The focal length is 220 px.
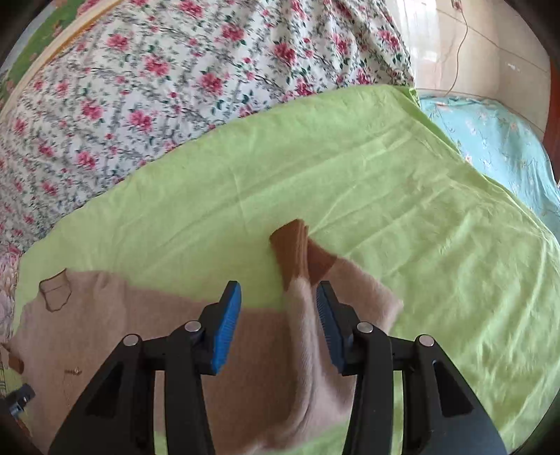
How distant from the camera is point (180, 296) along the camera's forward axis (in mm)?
208

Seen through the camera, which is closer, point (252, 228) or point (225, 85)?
point (252, 228)

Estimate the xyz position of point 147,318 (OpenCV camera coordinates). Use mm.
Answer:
(-150, 102, 200)

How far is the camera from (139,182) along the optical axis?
31.6 cm

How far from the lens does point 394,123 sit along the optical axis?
1.002 ft

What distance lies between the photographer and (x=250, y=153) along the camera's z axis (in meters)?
0.311

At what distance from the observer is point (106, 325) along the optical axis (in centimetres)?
19.9

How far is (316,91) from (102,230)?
1.592 ft

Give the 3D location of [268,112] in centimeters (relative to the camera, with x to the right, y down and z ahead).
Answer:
(-1.5, -20.8, 34.1)

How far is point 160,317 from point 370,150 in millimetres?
352

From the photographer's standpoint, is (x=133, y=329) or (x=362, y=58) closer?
(x=133, y=329)

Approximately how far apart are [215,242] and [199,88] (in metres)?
0.288

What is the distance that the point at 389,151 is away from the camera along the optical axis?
0.901 feet

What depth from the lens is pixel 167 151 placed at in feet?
1.123

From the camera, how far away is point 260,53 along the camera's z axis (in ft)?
0.980

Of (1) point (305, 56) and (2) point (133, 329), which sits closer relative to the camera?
(2) point (133, 329)

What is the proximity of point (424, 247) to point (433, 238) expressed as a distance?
1.6 cm

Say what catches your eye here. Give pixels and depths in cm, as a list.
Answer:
- green sheet (385, 182): 24.4 cm
